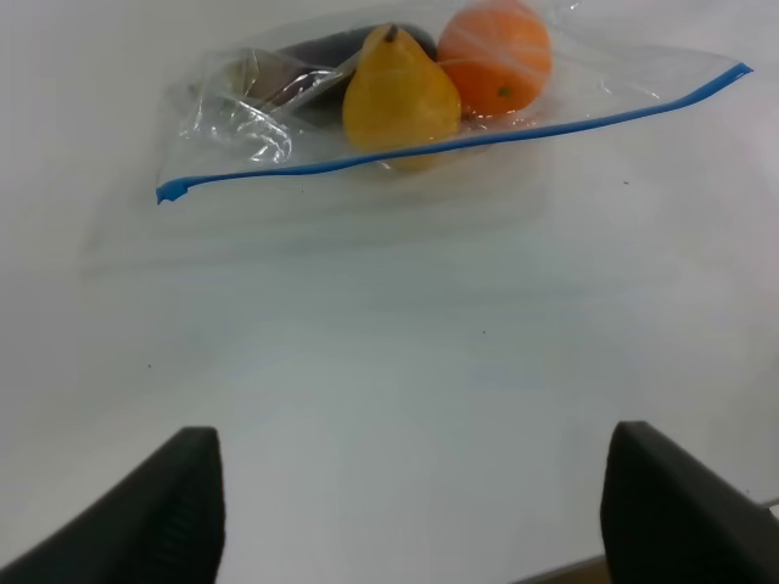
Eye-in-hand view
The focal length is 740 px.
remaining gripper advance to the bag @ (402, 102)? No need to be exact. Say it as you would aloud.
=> fourteen inches
